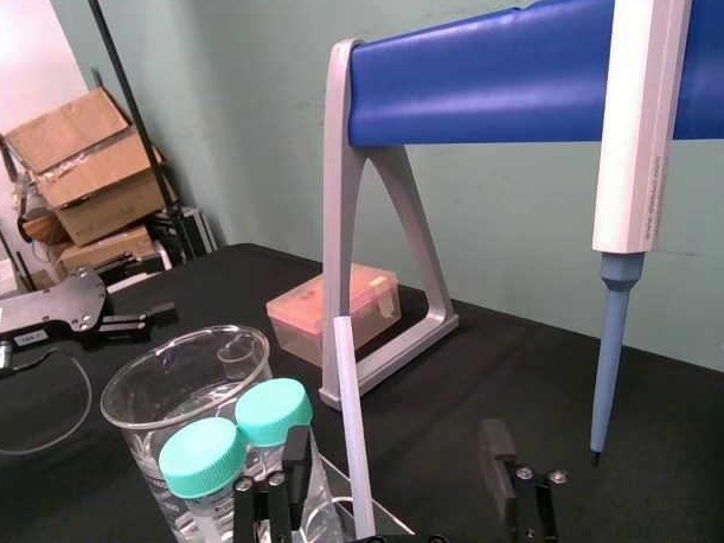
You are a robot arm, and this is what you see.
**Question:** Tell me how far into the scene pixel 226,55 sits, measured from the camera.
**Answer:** 119.5 centimetres

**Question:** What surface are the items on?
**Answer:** They are on a black-covered table next to a pale green wall.

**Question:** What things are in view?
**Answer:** There is a pipette on a blue and grey stand, a pink-lidded box, a glass beaker, two teal-capped tubes, cardboard boxes and parts of robotic equipment.

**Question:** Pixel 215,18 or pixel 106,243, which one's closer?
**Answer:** Pixel 215,18

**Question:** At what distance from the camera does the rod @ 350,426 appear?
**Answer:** 16.7 centimetres

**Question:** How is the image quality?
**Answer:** Fairly clear, with soft indoor lighting.

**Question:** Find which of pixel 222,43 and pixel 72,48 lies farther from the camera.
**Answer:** Pixel 72,48

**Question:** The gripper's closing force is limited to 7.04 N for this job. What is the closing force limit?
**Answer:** The closing force limit is 7.04 N.

